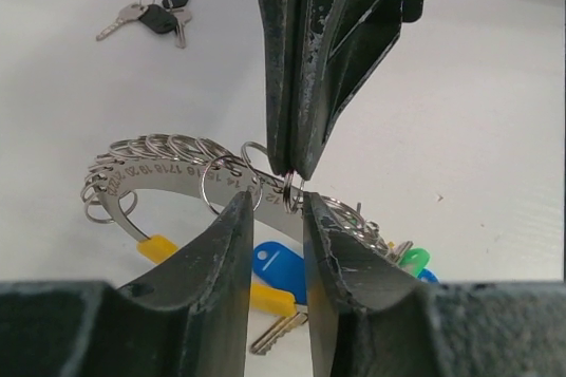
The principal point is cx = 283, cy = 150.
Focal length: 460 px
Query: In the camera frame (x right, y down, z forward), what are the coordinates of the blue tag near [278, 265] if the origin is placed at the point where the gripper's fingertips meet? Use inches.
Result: (0.0, 1.6, 3.3)
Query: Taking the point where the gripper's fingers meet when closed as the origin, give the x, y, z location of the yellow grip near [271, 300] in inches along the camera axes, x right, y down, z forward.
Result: (-0.1, 2.2, 3.0)
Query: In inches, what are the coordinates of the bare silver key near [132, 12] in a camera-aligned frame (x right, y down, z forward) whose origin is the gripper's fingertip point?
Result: (-5.0, -5.4, 9.5)
